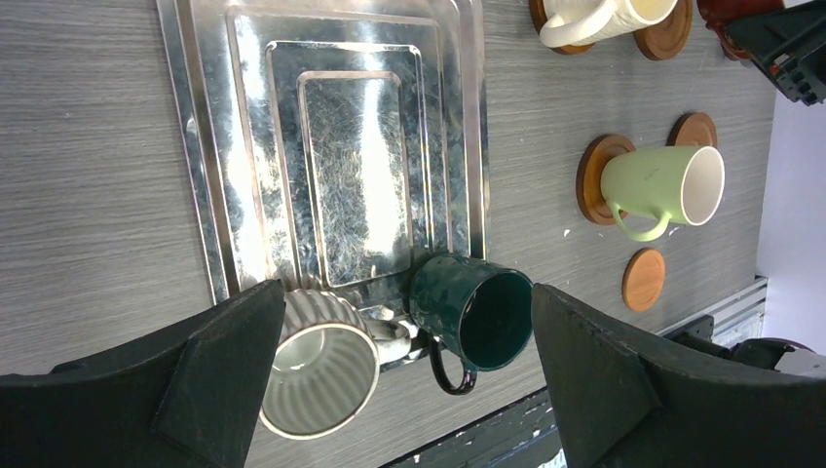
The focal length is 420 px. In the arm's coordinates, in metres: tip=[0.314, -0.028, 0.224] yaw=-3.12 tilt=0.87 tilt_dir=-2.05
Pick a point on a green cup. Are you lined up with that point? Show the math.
Green cup: pixel (469, 292)
Going straight down, the gripper lands at: (277, 227)
Offset right in the image ≈ 0.127 m
Offset up in the image ≈ -0.052 m
Image right, in the arm's axes = (cos(yaw), sin(yaw)) = (cos(-3.12), sin(-3.12)) = (-1.000, -0.022)
Image up, in the arm's axes = (-sin(yaw), cos(yaw)) = (0.022, -1.000)
Move = offset right × image right + offset up × image up = 0.127 × (-1.000, -0.022) + (-0.052) × (0.022, -1.000) = (-0.128, 0.049) m
Goal = tip + move = (0.314, -0.028) + (-0.128, 0.049) = (0.186, 0.021) m
Distance to move = √((-0.128)² + 0.049²) = 0.137 m
Lined up (within 0.02 m)? 0.137 ≥ 0.02, so no
